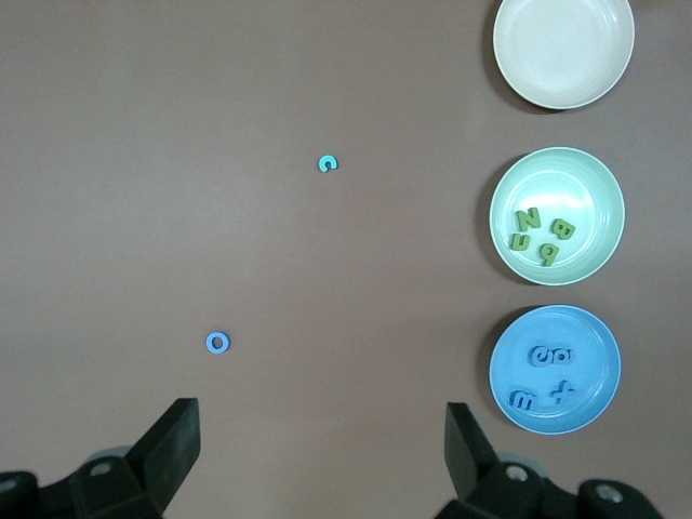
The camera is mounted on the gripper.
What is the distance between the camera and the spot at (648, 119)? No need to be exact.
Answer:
61 cm.
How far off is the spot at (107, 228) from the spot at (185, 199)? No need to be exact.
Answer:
12 cm.
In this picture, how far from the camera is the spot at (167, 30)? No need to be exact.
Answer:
59 cm.
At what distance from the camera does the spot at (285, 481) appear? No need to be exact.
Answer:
65 cm.
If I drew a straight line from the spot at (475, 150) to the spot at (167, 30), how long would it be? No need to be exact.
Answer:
48 cm.
